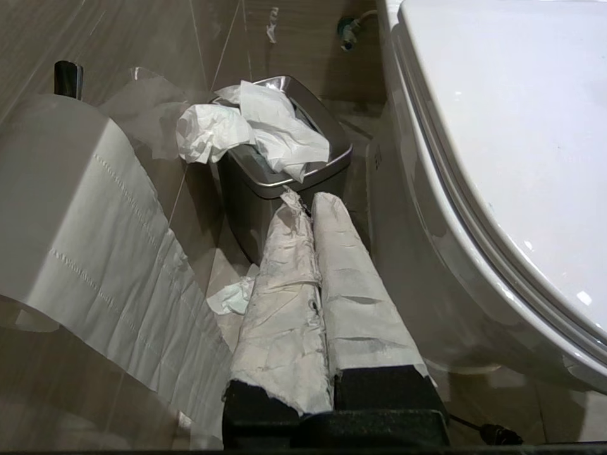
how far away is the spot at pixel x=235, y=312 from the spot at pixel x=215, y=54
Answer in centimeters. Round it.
48 centimeters.
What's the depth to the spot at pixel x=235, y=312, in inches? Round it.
31 inches.
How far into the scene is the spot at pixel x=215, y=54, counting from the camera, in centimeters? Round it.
73 centimeters.
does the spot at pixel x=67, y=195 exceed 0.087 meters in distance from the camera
Yes.
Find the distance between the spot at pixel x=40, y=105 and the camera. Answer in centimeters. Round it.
19 centimeters.
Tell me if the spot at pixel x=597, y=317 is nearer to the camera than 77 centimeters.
Yes.
